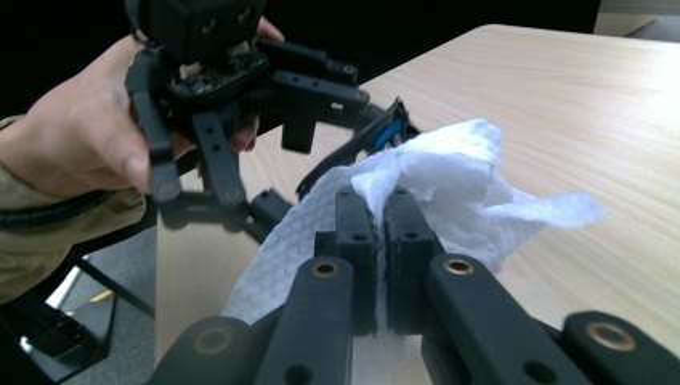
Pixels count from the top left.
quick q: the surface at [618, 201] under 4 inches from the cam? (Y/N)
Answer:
N
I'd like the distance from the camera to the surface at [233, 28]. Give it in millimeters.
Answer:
About 155 millimeters
